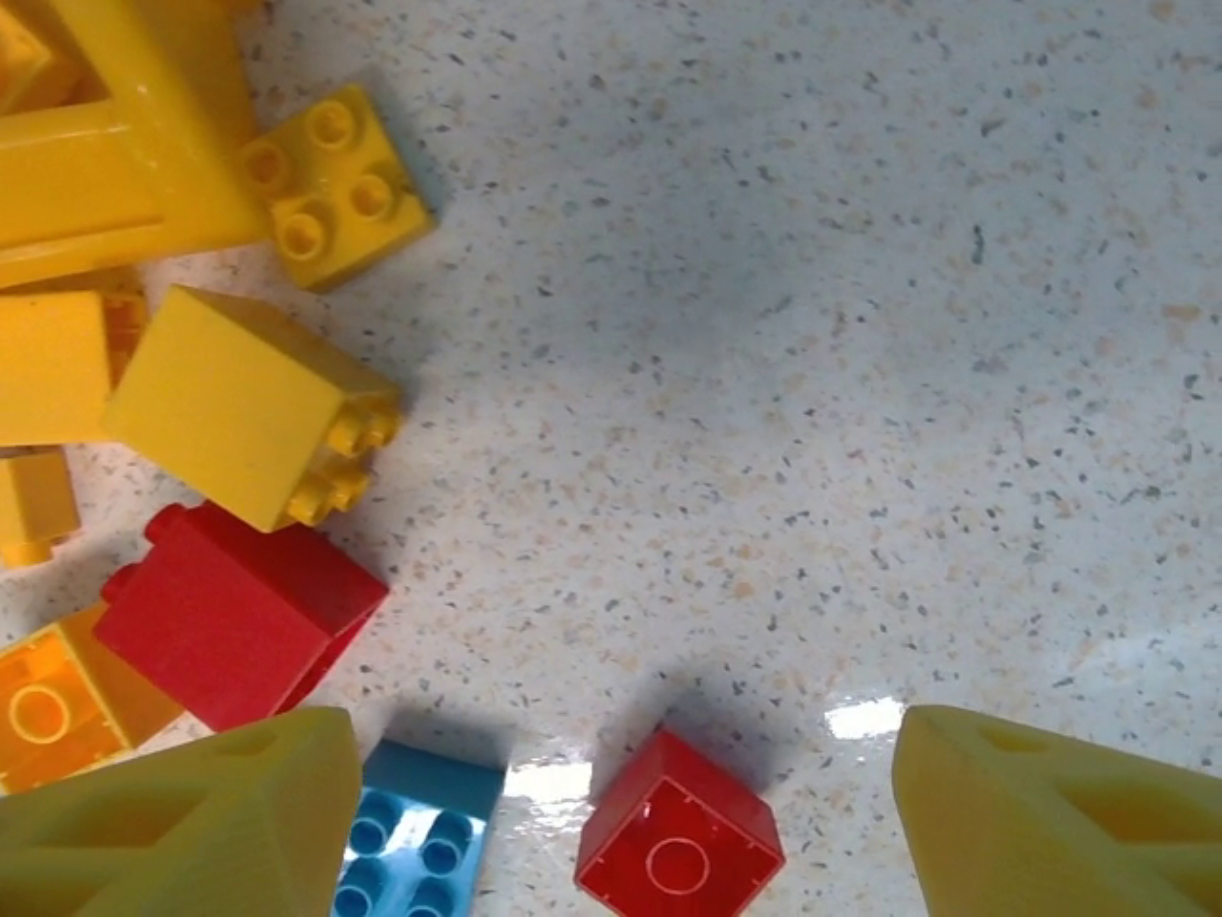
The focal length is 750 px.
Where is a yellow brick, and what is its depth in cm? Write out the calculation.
Location: (333, 180)
Edges: (294, 119), (369, 263)
Size in the image = sqrt((369 - 294)^2 + (263 - 119)^2) = 162 px
Physical size: about 3.2 cm
Distance from the camera = focal length * physical size / size in the image = 750 * 3.2 / 162 = 14.8 cm
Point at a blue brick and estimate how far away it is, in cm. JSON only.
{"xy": [426, 810], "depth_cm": 15.9}
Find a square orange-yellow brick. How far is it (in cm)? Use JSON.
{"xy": [79, 707], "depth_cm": 15.8}
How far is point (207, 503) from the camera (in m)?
0.15
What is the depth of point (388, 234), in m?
0.15
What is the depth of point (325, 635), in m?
0.14
